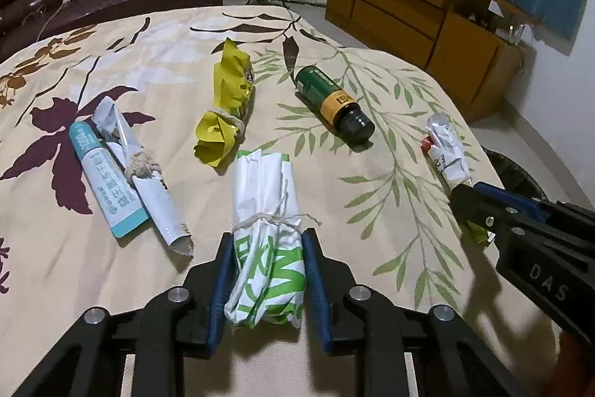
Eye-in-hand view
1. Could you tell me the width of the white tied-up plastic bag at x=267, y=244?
0.027 metres
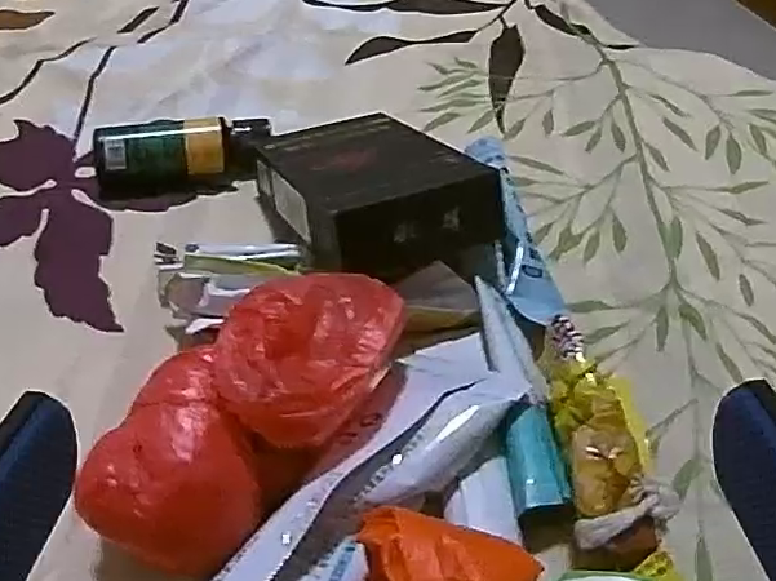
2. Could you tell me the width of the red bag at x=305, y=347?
0.039 metres
